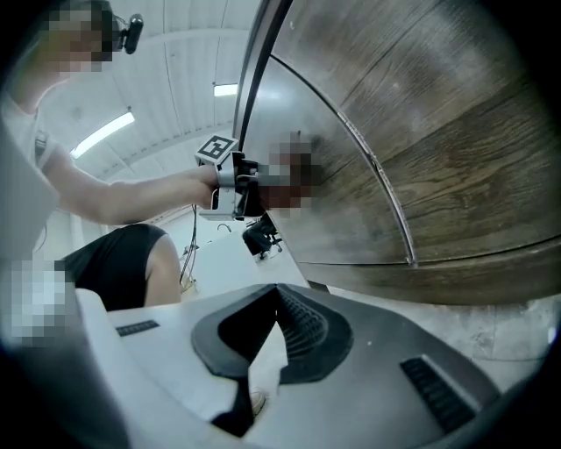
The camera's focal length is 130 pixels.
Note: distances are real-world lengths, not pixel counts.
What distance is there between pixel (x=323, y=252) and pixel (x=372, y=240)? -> Approx. 0.144 meters
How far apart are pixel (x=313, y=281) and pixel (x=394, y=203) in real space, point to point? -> Approx. 0.414 meters
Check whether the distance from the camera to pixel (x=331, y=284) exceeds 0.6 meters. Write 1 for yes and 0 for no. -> 0
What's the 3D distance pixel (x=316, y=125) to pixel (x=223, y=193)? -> Approx. 0.191 meters
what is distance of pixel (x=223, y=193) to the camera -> Approx. 0.211 meters
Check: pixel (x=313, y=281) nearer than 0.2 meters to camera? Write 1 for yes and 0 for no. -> 0
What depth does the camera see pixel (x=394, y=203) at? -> Approx. 0.143 meters
